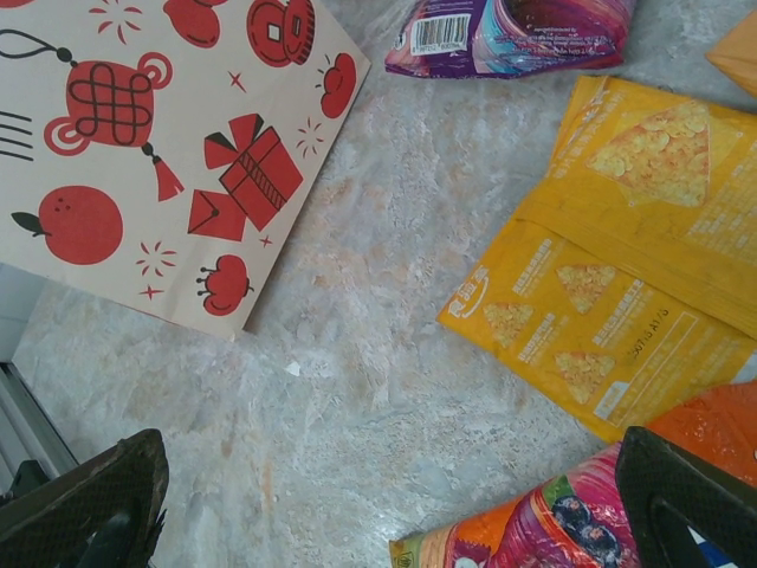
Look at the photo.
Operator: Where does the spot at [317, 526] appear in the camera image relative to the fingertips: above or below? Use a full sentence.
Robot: In the camera image, the spot at [317, 526] is below the fingertips.
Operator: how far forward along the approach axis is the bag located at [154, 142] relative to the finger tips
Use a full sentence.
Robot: The remaining forward travel before the fingers are even with the bag located at [154, 142] is 16.9 cm.
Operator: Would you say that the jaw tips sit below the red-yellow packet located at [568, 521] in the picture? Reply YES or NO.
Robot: NO.
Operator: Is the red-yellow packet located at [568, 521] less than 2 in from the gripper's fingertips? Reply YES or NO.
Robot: NO
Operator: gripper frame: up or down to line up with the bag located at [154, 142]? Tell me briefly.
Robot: You'd move up.
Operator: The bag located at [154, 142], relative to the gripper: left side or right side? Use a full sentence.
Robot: Relative to the end effector, the bag located at [154, 142] falls on the left.
